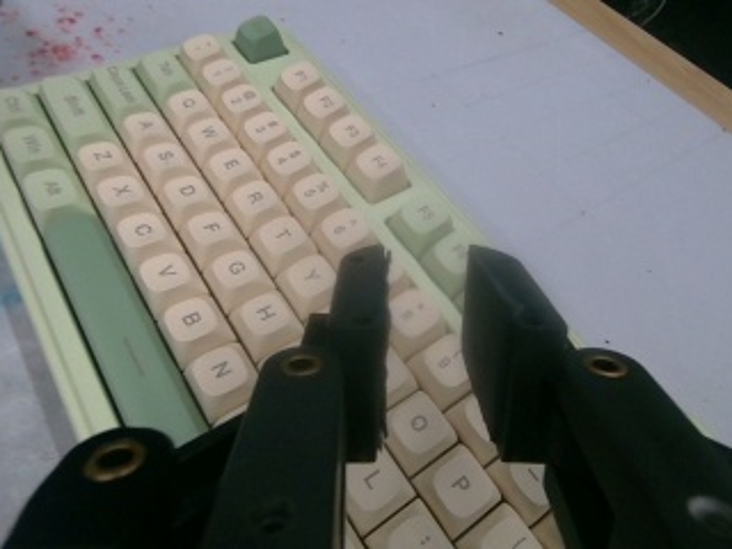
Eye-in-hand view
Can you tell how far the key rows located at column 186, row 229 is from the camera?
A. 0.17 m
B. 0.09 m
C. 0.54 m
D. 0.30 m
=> A
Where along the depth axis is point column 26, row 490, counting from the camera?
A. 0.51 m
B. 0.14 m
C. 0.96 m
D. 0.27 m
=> B
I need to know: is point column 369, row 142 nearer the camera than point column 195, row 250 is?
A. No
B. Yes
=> A
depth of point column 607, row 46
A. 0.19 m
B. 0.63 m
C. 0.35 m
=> C
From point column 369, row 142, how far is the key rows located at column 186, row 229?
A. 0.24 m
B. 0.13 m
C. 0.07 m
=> C
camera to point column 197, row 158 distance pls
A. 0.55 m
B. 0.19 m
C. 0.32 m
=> B
